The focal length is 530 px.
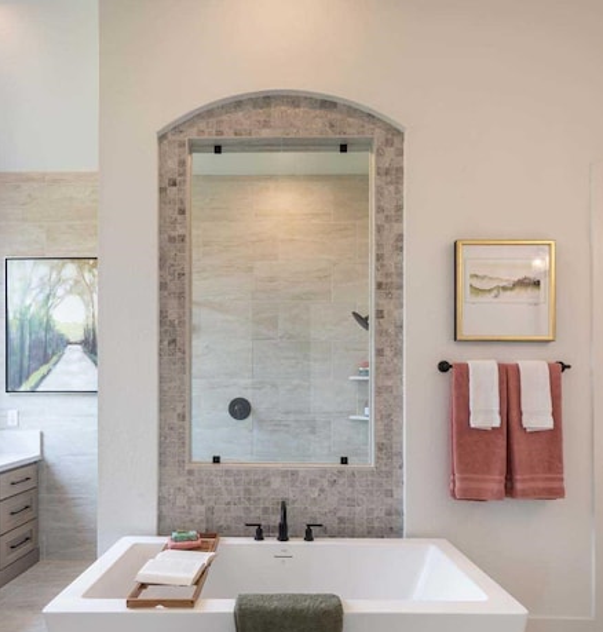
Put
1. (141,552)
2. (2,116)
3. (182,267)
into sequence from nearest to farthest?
(141,552) < (182,267) < (2,116)

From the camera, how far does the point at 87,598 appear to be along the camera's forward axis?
66.7 inches

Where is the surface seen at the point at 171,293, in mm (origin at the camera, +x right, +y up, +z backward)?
(-630, 99, -2570)

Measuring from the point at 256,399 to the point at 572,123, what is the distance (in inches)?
78.3

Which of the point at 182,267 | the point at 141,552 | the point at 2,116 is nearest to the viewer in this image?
the point at 141,552

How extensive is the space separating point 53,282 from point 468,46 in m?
2.94

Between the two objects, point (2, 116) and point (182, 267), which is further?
point (2, 116)

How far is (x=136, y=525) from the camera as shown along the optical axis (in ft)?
7.88

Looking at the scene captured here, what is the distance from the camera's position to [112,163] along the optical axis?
8.47 ft

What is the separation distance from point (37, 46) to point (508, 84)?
2.65m

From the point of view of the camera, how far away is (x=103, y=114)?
2.60 meters

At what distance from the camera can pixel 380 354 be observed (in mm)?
2568

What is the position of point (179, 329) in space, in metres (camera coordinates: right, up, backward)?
(-0.59, -0.07, -2.55)

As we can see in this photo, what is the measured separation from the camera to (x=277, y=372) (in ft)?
8.58

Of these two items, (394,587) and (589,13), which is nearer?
(394,587)

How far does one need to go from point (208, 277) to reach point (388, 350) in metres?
0.95

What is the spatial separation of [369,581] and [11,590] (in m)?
2.24

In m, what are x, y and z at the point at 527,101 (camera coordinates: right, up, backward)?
(1.06, 0.99, -2.68)

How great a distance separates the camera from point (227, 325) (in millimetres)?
2624

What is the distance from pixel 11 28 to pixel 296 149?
1915 millimetres

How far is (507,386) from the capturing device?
8.07ft

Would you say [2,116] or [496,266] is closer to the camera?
[496,266]

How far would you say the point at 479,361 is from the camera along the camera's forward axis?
8.08 feet
